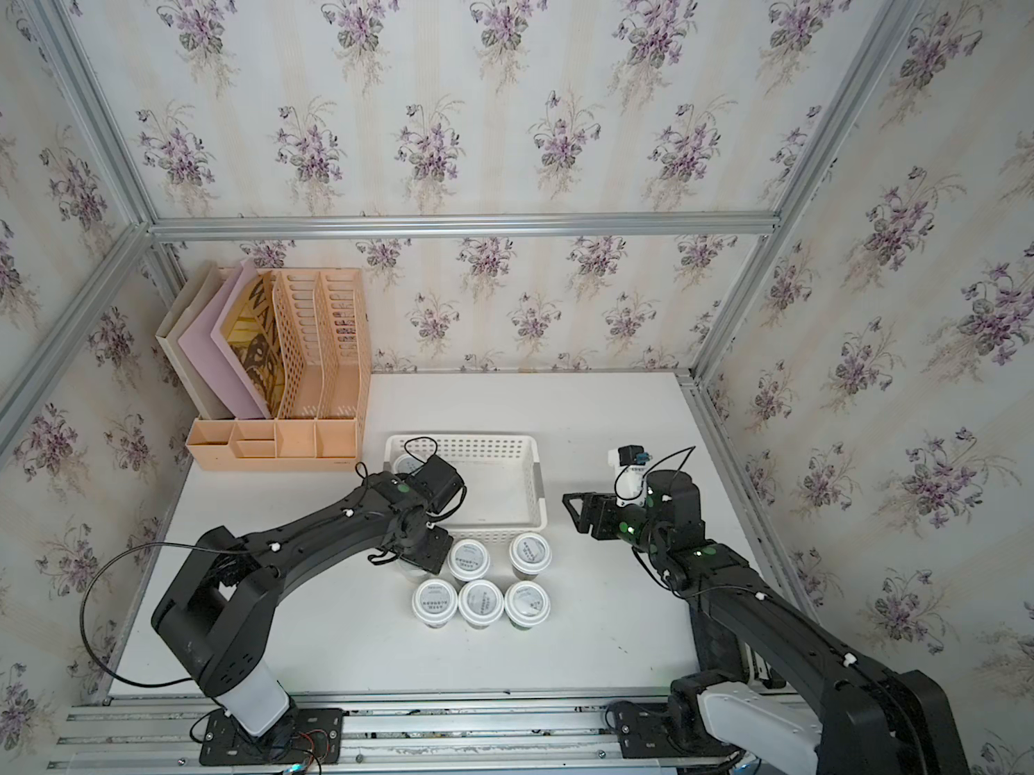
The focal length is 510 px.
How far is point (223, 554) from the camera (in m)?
0.460
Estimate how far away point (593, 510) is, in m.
0.776
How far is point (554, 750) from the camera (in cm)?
73.9
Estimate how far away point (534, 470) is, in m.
0.974
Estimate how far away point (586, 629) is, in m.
0.852
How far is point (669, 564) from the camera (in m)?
0.638
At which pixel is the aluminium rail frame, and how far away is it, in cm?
(524, 757), 73.4 cm
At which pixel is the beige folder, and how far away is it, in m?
(203, 394), 0.963 m
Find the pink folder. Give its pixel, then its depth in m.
(223, 372), 0.935 m
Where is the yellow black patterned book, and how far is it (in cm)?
(264, 369), 103.6 cm
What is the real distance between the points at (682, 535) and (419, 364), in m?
0.758
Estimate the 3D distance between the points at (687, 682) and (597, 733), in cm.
17.4
